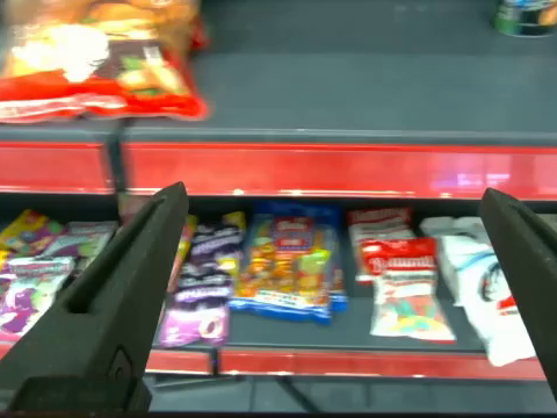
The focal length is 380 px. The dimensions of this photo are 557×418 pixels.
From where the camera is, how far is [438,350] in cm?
51.9

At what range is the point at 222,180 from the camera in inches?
11.05

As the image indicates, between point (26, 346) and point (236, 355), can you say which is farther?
point (236, 355)

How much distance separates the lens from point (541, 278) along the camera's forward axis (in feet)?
0.300

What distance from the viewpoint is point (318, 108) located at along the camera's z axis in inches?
11.53

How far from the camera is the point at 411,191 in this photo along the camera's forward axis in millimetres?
269

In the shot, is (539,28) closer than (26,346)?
No

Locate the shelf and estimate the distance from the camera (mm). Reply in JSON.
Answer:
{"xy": [402, 107], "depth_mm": 289}

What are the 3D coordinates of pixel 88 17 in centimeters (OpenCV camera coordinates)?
(-13.7, -13.9, 28.9)

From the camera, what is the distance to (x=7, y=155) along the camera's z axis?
294 millimetres

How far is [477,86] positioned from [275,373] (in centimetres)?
44.6

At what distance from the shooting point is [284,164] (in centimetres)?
27.1

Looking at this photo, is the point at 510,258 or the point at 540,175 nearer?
the point at 510,258

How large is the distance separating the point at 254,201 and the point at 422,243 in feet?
0.997

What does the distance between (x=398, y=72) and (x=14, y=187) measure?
32.2 cm

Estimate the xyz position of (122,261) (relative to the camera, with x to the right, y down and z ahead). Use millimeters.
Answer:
(-38, 13, 97)

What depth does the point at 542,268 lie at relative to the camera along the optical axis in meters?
0.091

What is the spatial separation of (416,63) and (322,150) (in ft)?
0.489
